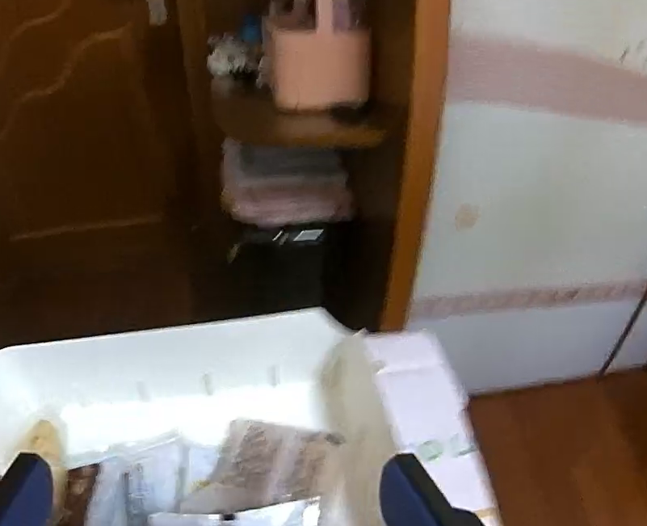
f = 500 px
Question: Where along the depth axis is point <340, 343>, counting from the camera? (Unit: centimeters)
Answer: 41.9 centimeters

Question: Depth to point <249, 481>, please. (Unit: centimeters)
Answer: 30.3 centimeters

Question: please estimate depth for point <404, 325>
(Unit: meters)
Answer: 1.025 meters

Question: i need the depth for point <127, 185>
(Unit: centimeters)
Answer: 139.9 centimeters

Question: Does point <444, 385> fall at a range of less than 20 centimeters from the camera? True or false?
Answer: false

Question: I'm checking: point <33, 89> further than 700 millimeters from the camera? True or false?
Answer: true

